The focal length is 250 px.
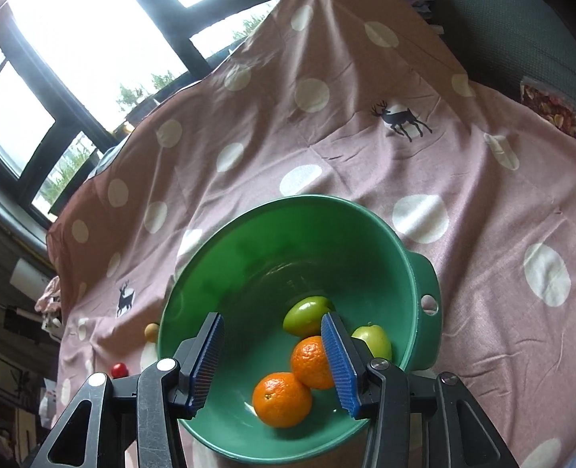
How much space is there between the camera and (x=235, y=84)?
0.444 m

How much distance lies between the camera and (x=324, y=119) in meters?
0.394

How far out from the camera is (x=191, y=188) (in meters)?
0.449

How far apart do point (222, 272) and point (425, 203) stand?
9.06 inches

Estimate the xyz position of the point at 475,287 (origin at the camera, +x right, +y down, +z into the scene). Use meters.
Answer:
(0.164, 0.042, 0.164)

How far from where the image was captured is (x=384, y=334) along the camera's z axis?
157 mm

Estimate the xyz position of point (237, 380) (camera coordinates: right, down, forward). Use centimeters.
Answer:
(-4.6, 13.6, 19.7)

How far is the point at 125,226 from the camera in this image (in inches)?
20.01

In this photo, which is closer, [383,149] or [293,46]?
[383,149]

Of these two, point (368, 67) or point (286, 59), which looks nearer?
point (368, 67)

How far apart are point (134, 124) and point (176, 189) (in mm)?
934

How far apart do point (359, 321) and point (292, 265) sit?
9.2cm

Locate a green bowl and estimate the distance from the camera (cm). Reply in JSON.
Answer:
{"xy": [236, 260], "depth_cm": 24.6}

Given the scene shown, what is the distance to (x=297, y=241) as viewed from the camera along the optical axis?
0.241 m

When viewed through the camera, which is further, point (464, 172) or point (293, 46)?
point (293, 46)

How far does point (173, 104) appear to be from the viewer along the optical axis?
18.66 inches

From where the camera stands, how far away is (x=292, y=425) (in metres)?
0.140

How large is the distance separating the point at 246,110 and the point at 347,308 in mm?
424
